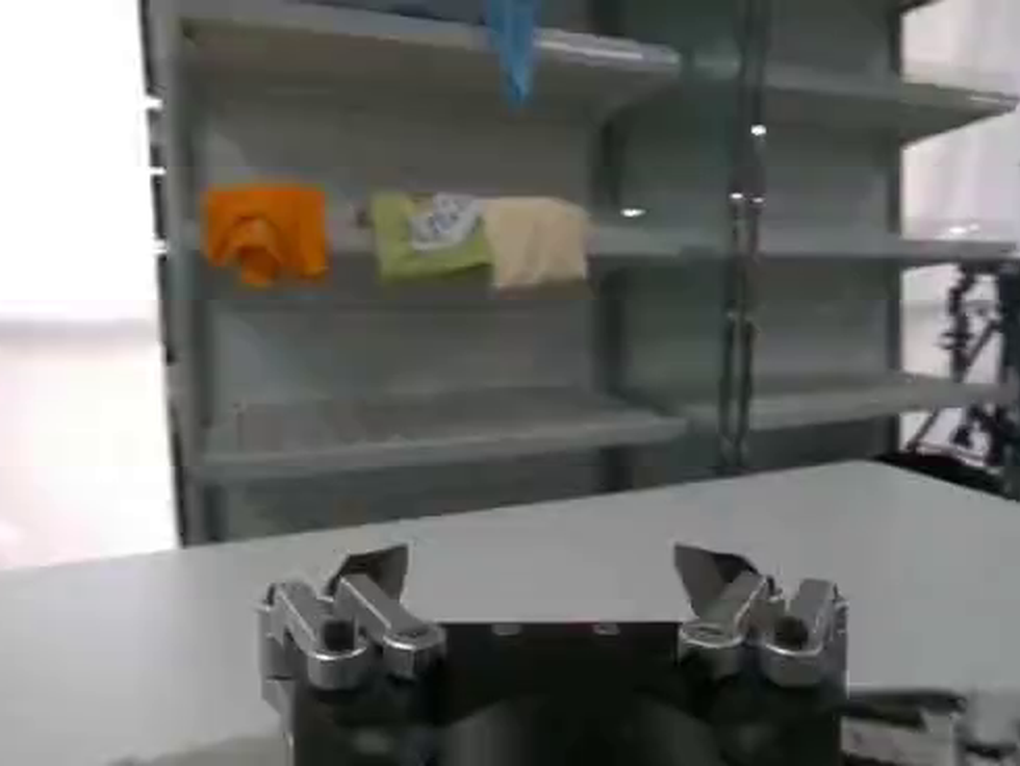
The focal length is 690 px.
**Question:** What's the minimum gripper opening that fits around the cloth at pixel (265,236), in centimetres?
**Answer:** About 17.6 cm, judging by the image.

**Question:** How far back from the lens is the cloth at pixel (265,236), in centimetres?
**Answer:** The cloth at pixel (265,236) sits about 104.7 cm away.

